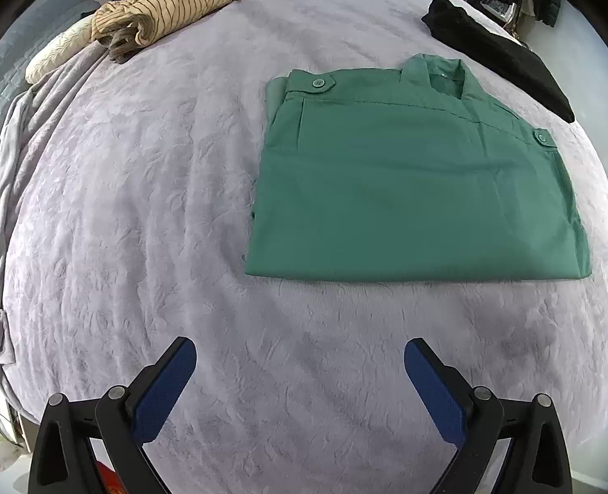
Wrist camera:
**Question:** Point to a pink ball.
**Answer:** I can't find the pink ball in this picture.

**Question:** is the green shirt at <411, 184> further away than 0.53 metres from cam
**Answer:** no

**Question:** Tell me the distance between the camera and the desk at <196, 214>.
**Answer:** I don't see a desk.

**Question:** Any lilac bed cover in view?
**Answer:** yes

